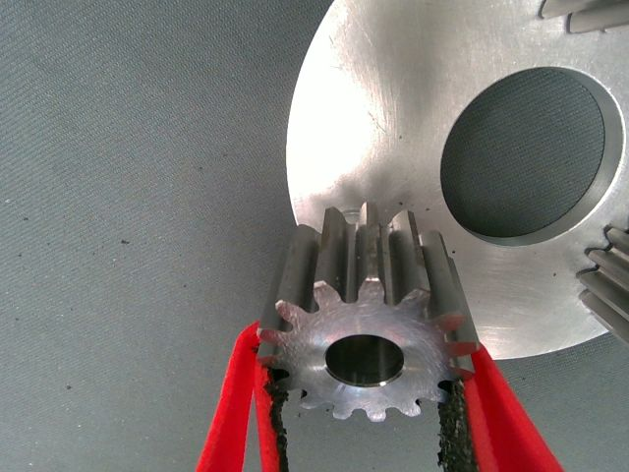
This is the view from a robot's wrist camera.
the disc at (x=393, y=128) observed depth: 10.0 centimeters
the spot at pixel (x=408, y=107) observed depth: 9.8 centimeters
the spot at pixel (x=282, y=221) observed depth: 11.9 centimeters
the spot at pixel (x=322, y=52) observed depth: 9.2 centimeters
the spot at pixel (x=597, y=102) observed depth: 10.4 centimeters
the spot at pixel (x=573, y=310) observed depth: 12.4 centimeters
